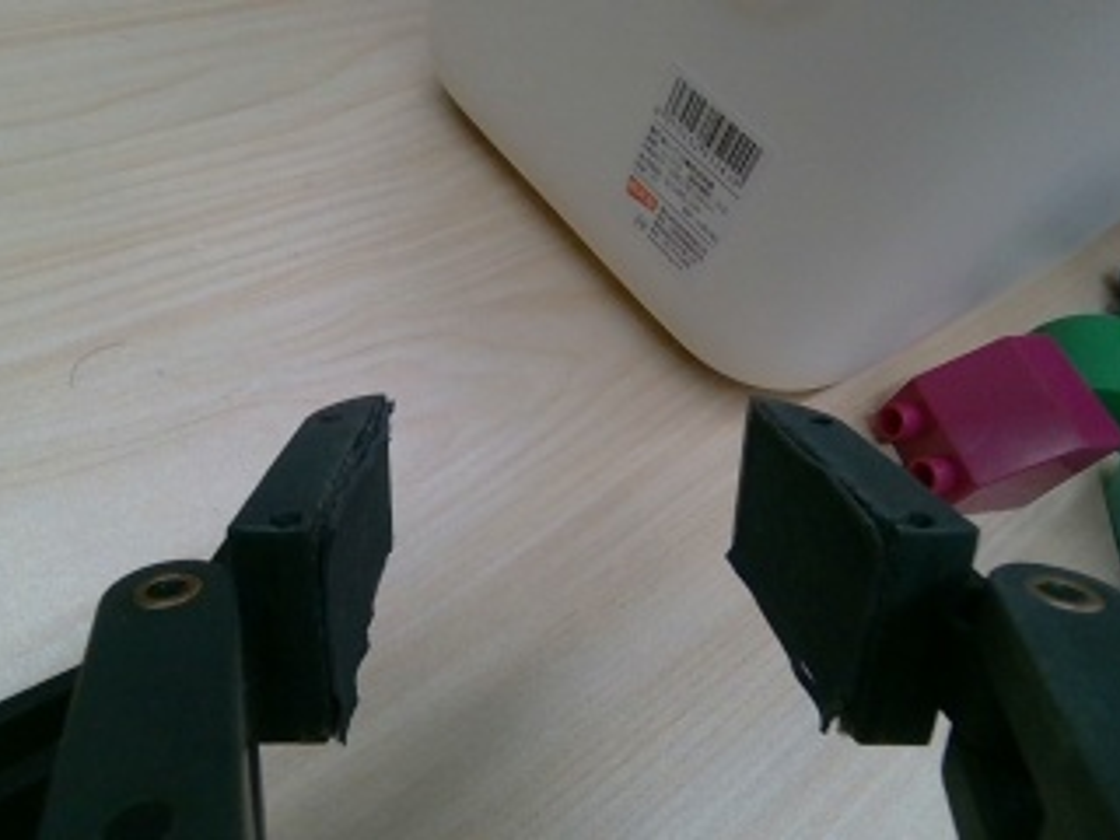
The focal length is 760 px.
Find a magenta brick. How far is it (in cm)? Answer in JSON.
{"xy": [995, 425], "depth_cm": 17.2}
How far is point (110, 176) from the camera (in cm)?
19.3
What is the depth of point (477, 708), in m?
0.136
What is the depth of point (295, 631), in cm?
7.4
